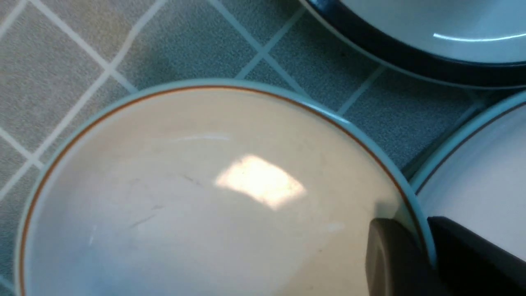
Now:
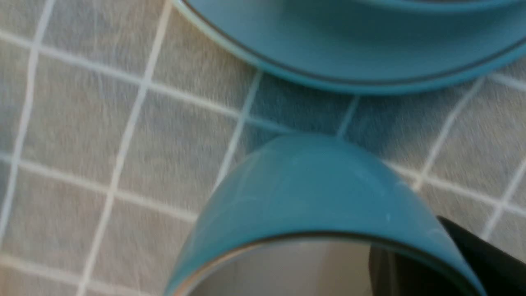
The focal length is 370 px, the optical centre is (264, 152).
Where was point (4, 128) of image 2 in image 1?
out of view
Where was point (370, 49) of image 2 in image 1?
out of view
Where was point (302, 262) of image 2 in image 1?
out of view
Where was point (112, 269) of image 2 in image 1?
out of view
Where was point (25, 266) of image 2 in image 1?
out of view
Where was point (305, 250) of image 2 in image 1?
out of view
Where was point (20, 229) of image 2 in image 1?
out of view
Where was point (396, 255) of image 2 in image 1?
on the gripper
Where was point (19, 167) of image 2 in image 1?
out of view
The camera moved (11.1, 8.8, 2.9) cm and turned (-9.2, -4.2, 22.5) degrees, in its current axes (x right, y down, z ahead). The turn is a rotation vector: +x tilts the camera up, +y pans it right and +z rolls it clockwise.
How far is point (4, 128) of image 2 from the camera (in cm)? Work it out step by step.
In image 1: out of view, so can't triangulate
Estimated depth ≈ 13.8 cm
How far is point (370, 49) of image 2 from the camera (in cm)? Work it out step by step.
In image 1: out of view, so can't triangulate
Estimated depth ≈ 12.2 cm
